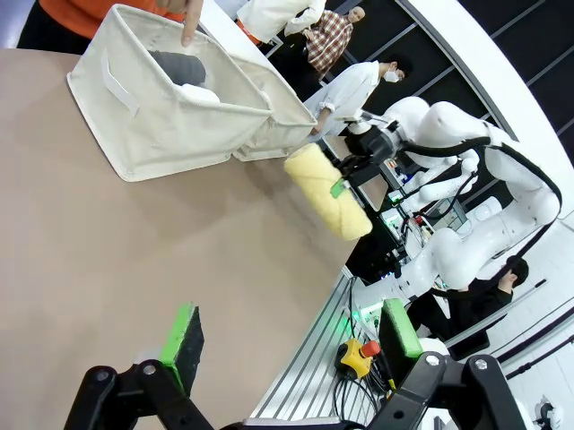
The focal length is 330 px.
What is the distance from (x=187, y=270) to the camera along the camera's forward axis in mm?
378

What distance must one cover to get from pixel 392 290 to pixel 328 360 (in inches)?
13.11

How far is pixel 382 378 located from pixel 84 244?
83.9 cm

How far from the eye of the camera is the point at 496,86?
10.515ft

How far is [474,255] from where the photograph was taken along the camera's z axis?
78.2 centimetres

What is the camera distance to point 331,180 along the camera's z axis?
618 millimetres

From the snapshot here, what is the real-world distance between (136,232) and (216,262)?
4.72 inches

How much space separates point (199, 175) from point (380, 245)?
65.19 inches

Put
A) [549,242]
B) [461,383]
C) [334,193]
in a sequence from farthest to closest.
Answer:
[549,242], [334,193], [461,383]

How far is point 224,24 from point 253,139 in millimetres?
1159

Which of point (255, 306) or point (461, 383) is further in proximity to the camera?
point (255, 306)

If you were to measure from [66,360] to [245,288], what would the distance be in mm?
268

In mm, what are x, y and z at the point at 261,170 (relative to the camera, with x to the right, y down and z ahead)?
(-52, -109, 705)

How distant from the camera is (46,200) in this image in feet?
0.883

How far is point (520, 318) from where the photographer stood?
7.987ft

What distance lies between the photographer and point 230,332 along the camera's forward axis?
0.372 m

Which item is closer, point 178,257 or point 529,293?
point 178,257

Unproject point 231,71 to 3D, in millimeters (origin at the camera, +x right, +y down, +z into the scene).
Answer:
(-102, -285, 570)

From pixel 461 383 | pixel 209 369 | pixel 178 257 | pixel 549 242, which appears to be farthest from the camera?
pixel 549 242

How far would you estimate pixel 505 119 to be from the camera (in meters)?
3.267

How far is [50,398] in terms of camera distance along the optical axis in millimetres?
175

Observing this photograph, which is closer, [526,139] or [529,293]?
[529,293]

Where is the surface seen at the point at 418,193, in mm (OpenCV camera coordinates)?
(838, -173, 1928)
